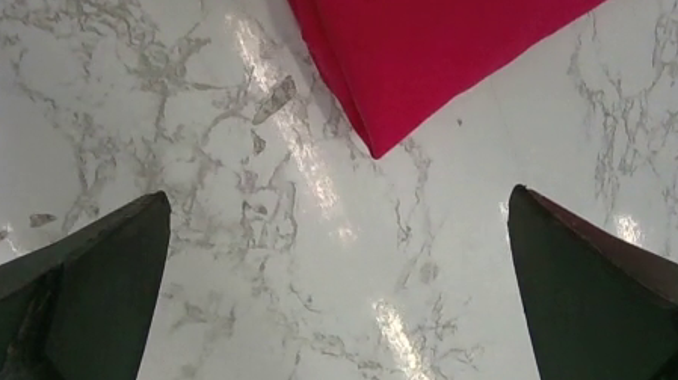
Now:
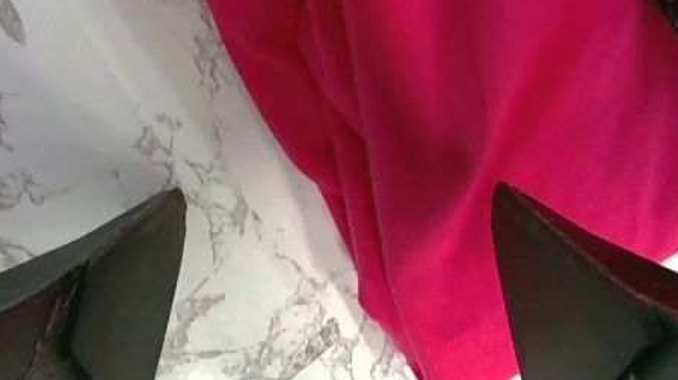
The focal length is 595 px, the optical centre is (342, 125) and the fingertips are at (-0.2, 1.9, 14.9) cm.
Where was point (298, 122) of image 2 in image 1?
out of view
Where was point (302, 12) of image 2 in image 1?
out of view
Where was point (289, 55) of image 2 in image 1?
out of view
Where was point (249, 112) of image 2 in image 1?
out of view
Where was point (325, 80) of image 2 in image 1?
out of view
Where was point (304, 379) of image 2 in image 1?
[272, 124]
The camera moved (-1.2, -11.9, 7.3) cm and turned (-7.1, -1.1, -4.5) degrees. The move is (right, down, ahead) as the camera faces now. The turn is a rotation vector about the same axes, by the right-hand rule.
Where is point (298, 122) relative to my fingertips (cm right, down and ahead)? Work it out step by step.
Same point in image 1: out of view, so can't triangulate
Depth ≈ 14.9 cm
Right of the camera = (x − centre x) × depth ÷ focal length = (298 − 342) × 14.9 ÷ 595 = -1.1 cm
Down from the camera = (y − centre y) × depth ÷ focal length = (122 − 125) × 14.9 ÷ 595 = -0.1 cm
From the fingertips = (right, down, depth) − fingertips = (-1.1, -0.1, 14.9) − (-0.2, 1.9, 14.9) = (-0.9, -2.0, 0.0) cm
Would the fingertips close on that exact spot? maybe
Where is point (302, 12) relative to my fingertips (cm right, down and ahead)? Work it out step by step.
Same point in image 1: out of view, so can't triangulate
Depth ≈ 13.1 cm
Right of the camera = (x − centre x) × depth ÷ focal length = (302 − 342) × 13.1 ÷ 595 = -0.9 cm
Down from the camera = (y − centre y) × depth ÷ focal length = (12 − 125) × 13.1 ÷ 595 = -2.5 cm
From the fingertips = (right, down, depth) − fingertips = (-0.9, -2.5, 13.1) − (-0.2, 1.9, 14.9) = (-0.7, -4.4, -1.8) cm
Would the fingertips close on that exact spot? no
